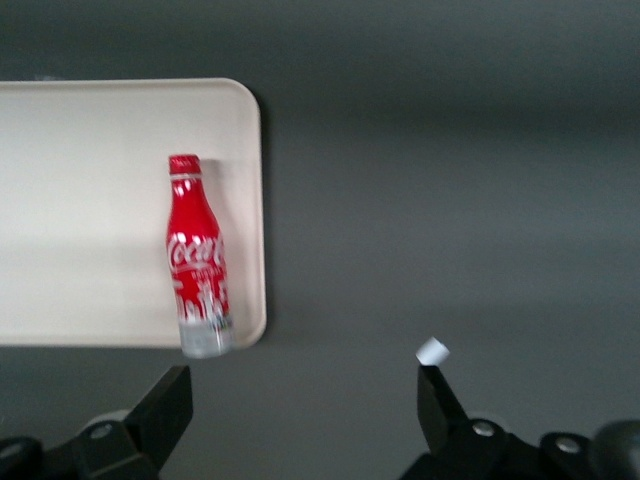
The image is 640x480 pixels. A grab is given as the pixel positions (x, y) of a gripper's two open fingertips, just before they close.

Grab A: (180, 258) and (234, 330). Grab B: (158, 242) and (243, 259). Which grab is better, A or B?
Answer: B

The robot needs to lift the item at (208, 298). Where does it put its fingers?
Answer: [[165, 263], [240, 254]]

